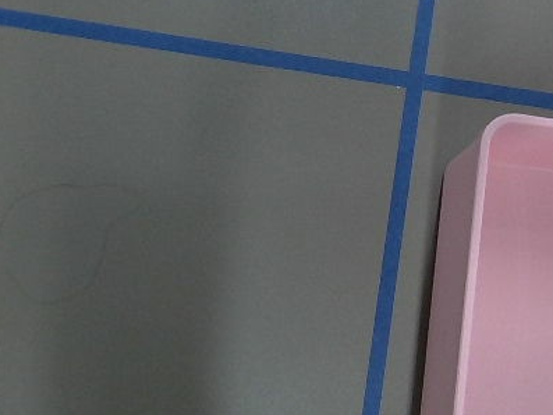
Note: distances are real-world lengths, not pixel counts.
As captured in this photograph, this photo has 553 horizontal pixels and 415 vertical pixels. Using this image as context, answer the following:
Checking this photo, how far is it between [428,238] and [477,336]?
0.215 feet

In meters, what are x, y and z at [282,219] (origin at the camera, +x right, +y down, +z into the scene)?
(0.003, 0.007, 0.388)

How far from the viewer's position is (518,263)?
0.383m

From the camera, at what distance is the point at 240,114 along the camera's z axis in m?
0.389

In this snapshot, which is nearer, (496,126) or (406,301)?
(496,126)

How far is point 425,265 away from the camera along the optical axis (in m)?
0.386

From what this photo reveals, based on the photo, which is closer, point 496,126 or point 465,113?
point 496,126

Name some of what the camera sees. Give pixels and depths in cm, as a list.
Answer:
- pink bin (468, 270): 29.3 cm

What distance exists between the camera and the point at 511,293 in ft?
1.258

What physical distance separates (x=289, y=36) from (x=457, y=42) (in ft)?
0.341

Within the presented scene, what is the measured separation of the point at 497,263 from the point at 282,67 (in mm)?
177

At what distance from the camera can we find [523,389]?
1.256 ft

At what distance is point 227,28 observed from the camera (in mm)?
389

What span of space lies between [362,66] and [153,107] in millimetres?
128

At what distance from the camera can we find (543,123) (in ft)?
0.926

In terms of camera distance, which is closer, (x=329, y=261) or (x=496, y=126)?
(x=496, y=126)

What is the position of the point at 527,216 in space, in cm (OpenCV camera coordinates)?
(15.3, 0.6, 38.4)

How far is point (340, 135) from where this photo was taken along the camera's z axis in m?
0.387
